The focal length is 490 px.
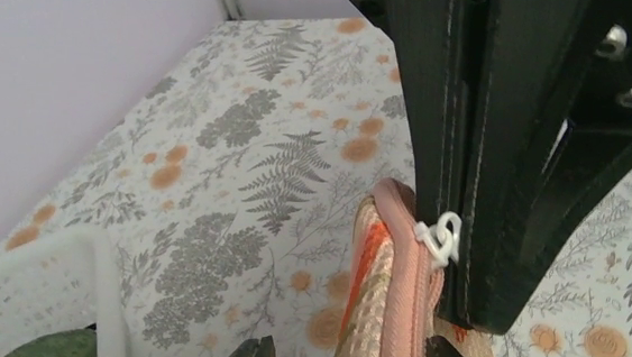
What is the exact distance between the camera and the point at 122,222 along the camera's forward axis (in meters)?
0.555

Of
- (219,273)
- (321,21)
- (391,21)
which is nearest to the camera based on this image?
(391,21)

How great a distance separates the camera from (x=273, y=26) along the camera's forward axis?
82.0cm

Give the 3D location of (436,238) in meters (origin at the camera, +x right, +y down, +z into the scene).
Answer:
(0.025, 0.012, 0.099)

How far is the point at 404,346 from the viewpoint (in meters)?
0.087

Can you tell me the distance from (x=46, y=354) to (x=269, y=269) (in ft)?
0.615

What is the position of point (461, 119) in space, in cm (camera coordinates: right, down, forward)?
(3.1, -1.2, 10.2)

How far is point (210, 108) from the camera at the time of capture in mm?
683

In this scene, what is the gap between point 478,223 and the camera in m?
0.097

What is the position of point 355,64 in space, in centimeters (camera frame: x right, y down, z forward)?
(5.5, -15.6, 66.8)

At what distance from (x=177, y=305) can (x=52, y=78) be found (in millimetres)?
370

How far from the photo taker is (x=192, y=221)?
0.527 metres

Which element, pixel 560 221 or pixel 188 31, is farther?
pixel 188 31

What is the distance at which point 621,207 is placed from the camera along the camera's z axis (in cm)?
40.2

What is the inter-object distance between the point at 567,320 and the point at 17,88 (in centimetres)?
63.5

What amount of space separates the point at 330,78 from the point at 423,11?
0.559 meters

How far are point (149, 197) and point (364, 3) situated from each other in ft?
1.618

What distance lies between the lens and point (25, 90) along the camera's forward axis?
603 millimetres

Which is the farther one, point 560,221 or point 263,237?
point 263,237

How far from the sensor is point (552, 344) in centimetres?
33.8

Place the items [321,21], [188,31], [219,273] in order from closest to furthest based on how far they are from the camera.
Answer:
[219,273], [321,21], [188,31]

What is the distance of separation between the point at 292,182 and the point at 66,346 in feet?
0.866

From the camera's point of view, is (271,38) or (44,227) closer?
(44,227)
